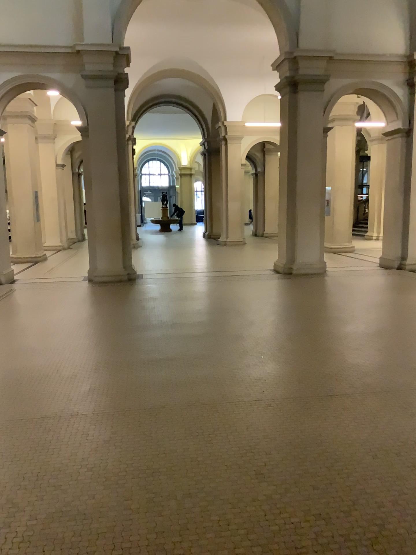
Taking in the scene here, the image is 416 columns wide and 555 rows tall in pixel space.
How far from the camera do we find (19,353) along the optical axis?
4.74 m

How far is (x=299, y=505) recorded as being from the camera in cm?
238

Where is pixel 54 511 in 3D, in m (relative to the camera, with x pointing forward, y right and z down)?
(2.34, -0.78, 1.22)

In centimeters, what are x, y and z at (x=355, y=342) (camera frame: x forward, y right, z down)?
(487, 157, 75)

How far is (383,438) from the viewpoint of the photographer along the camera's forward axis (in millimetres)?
3021

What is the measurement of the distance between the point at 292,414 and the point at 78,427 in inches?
60.9

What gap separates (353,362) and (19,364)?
321cm

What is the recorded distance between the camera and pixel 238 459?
2805mm

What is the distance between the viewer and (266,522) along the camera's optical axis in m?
2.26

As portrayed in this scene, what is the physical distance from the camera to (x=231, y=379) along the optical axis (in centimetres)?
407

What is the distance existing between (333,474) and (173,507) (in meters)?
0.93

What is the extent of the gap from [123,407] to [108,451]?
2.08 ft

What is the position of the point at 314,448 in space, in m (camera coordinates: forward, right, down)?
(2.91, 0.68, 1.12)

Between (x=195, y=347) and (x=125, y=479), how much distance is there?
232 cm

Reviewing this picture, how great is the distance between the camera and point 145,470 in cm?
269

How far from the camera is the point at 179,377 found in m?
4.13

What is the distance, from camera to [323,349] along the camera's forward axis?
15.5ft
